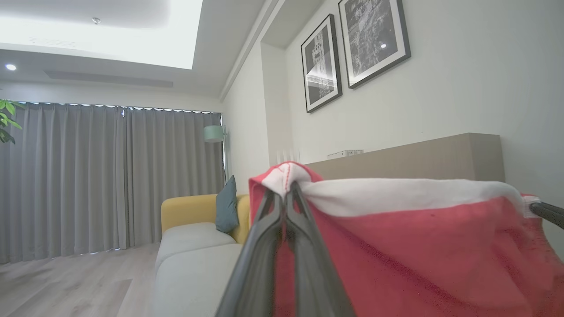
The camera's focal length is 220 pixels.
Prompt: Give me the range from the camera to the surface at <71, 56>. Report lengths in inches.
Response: 93.2 inches

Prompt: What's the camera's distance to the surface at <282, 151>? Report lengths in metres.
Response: 2.074 metres

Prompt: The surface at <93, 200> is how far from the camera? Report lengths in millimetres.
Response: 2866 millimetres

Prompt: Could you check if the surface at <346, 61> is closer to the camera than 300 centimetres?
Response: Yes

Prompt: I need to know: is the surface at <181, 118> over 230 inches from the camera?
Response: No

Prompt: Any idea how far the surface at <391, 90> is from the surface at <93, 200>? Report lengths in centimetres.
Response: 371.7 centimetres

